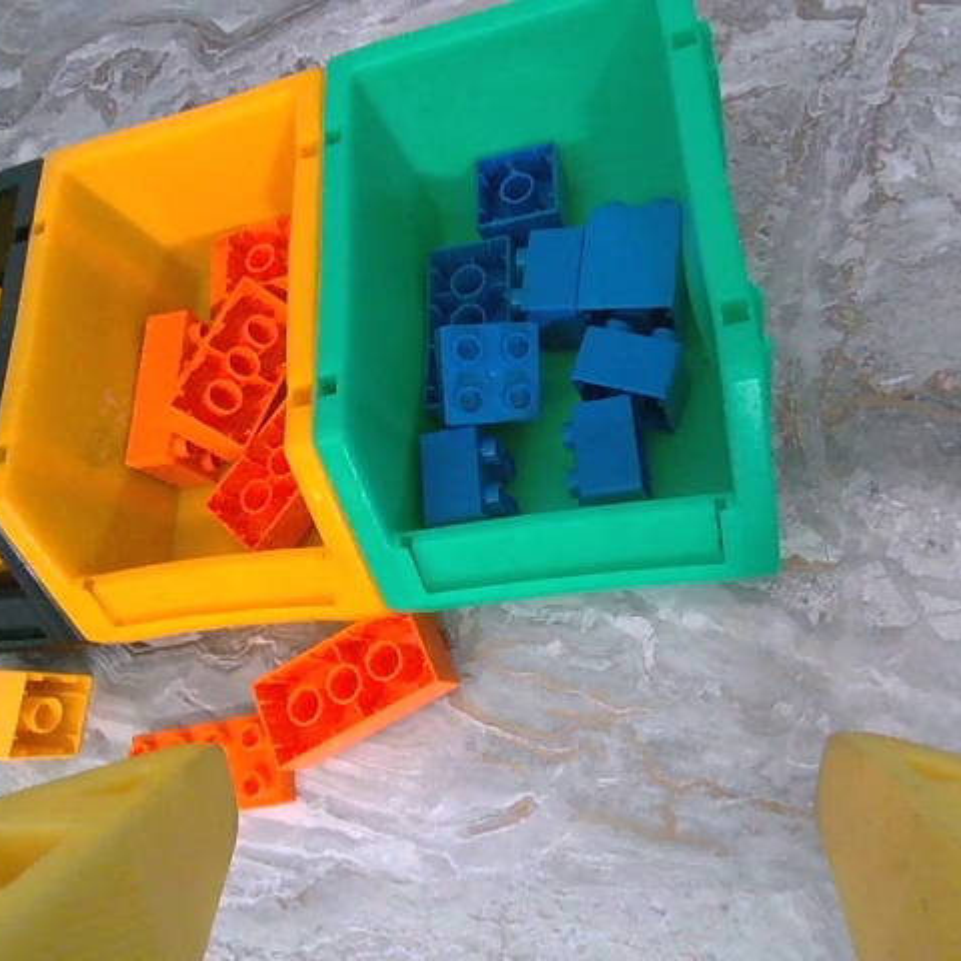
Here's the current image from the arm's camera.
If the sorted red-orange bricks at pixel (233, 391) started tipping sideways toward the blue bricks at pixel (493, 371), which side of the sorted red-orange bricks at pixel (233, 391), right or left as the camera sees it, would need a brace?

right

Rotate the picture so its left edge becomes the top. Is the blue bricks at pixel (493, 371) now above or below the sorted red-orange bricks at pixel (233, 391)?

below

